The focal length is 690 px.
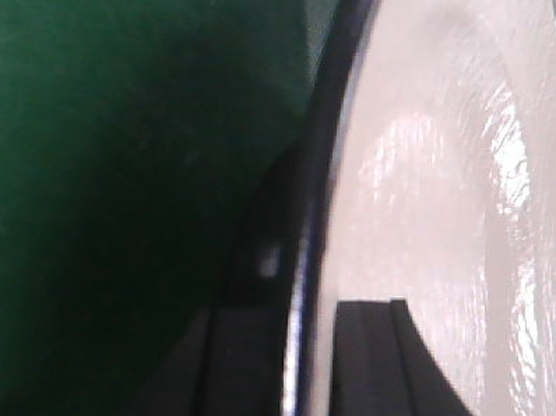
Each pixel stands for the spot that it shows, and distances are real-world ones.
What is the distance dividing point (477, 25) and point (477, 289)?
0.266 ft

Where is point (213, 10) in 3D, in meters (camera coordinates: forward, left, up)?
(0.188, 0.018, 0.055)

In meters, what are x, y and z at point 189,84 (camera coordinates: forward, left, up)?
(0.179, 0.023, 0.032)

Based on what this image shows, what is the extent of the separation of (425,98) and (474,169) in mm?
46

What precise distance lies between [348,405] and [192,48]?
0.409 ft

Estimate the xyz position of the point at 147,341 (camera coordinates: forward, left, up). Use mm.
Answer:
(162, 30, -31)

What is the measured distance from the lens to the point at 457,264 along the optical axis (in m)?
0.201

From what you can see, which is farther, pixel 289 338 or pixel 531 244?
pixel 531 244

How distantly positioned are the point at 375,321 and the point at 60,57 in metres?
0.097

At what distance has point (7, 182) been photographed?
141 mm

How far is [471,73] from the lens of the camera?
0.183m

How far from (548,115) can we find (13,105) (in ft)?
0.556

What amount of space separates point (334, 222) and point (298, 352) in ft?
0.058

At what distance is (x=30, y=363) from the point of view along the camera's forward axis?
14.1 cm

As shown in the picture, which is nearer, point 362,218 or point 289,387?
point 289,387

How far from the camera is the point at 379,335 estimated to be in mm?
92

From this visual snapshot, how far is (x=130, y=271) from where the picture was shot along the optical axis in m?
0.161

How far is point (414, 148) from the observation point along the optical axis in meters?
0.171

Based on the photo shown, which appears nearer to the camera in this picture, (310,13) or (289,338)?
(289,338)

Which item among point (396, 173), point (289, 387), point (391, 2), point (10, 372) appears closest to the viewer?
point (289, 387)

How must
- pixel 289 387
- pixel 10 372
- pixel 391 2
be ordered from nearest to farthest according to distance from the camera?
pixel 289 387 → pixel 391 2 → pixel 10 372

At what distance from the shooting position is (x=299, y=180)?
91 mm

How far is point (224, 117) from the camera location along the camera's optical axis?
0.614 feet
